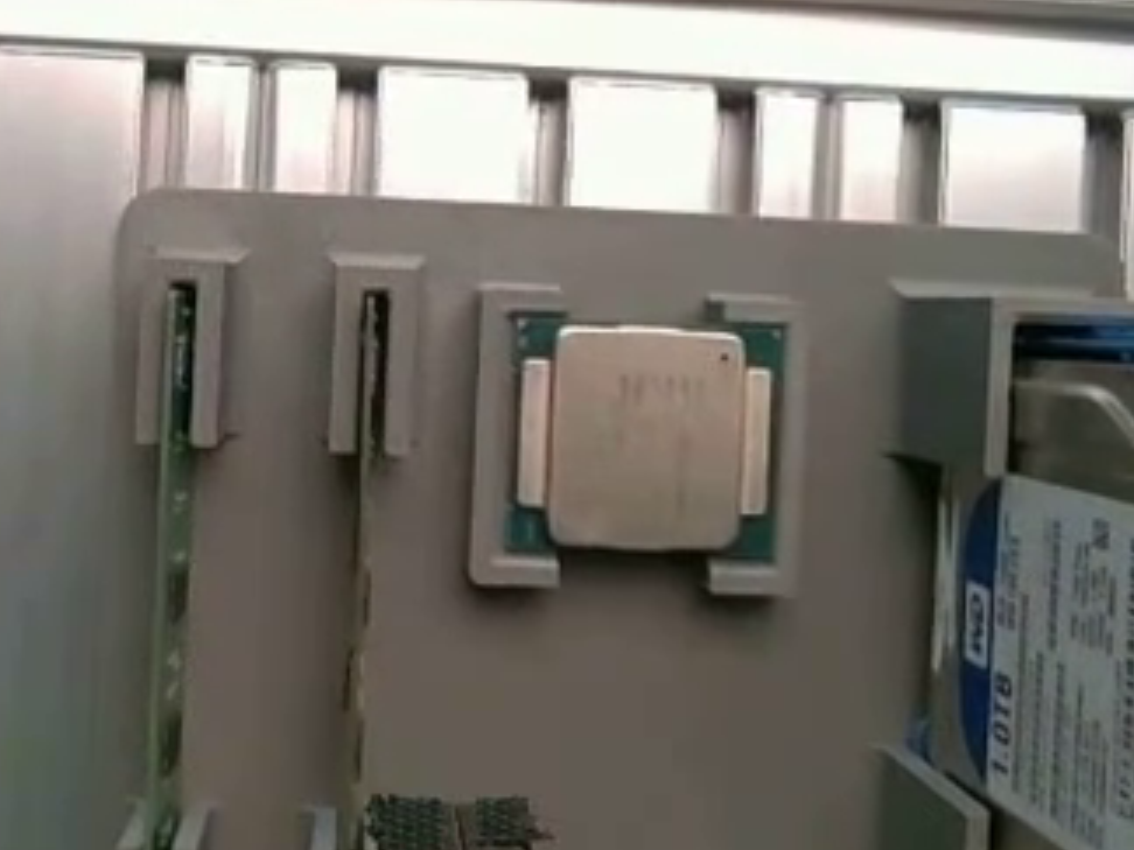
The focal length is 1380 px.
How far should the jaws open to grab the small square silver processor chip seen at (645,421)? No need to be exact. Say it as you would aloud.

four centimetres

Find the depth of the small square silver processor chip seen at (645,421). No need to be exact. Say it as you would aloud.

twenty-seven centimetres

